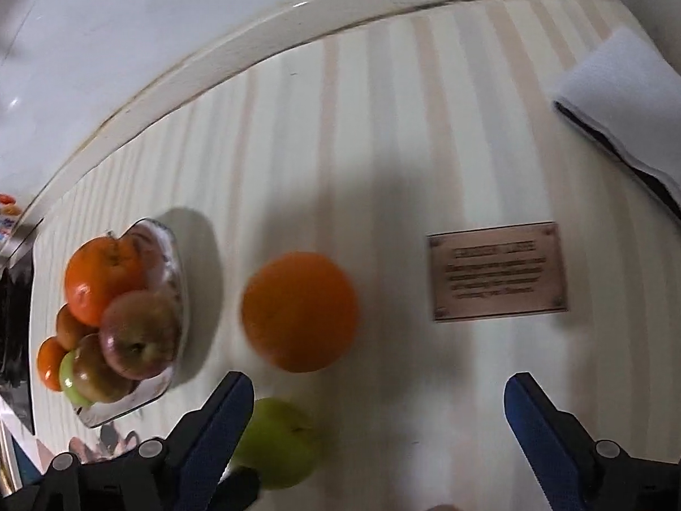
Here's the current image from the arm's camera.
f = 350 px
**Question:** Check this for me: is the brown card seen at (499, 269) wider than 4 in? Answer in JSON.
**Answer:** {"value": false}

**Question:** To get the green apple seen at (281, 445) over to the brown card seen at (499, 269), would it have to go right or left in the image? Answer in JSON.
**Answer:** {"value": "right"}

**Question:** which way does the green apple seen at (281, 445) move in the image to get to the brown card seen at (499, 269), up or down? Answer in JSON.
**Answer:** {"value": "up"}

